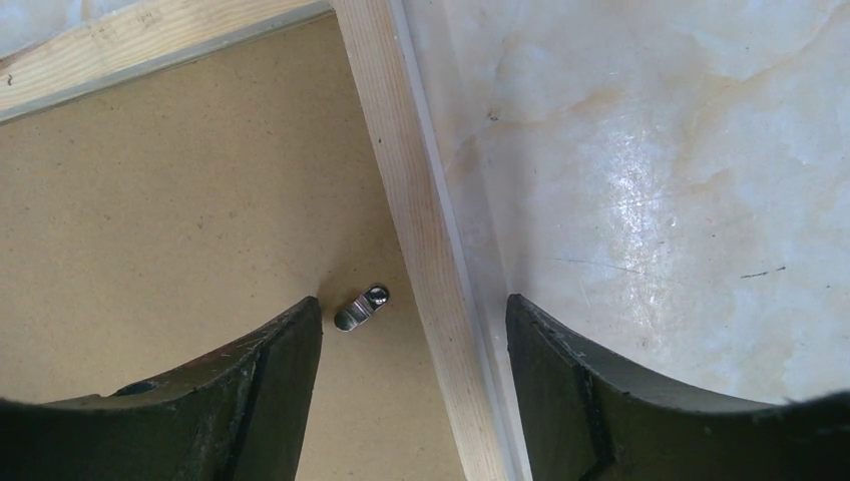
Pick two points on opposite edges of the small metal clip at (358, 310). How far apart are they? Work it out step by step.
Real span: about 2.3 cm
Edges: (338, 328), (386, 288)
Span in the image = sqrt((386 - 338)^2 + (328 - 288)^2) = 62 px
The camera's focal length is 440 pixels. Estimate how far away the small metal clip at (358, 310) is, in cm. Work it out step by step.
Depth = focal length * real span / span in the image = 440 * 2.3 / 62 = 16.3 cm
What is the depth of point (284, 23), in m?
0.134
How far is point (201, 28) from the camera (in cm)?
13.6
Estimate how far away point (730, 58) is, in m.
0.122
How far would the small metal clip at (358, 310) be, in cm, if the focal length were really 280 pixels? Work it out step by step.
Depth = focal length * real span / span in the image = 280 * 2.3 / 62 = 10.4 cm
